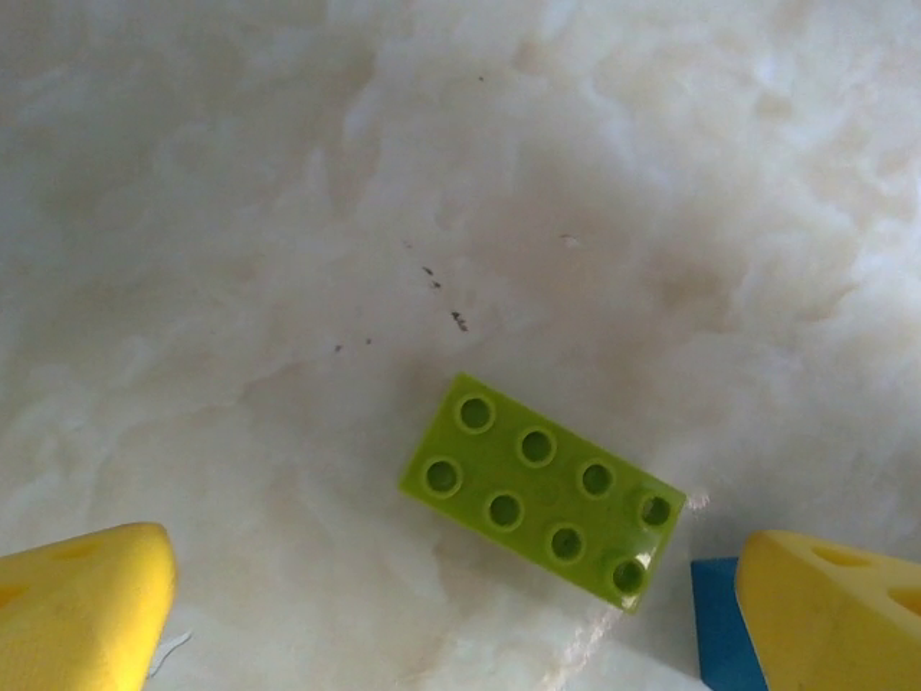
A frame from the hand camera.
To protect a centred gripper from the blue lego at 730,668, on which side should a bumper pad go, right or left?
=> right
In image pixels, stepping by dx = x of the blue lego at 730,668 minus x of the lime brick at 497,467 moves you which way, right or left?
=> right
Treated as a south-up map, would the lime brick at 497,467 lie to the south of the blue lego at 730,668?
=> yes
